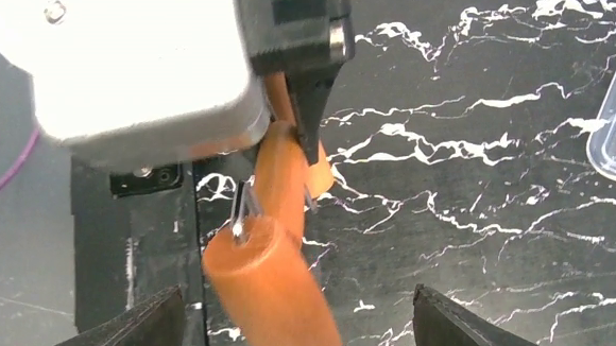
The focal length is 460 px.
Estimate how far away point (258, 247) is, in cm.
13.2
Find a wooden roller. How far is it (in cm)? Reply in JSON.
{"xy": [267, 288], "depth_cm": 13.2}
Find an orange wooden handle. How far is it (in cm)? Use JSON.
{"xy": [281, 168], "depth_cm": 20.2}
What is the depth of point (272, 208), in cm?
17.9
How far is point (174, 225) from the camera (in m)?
0.420
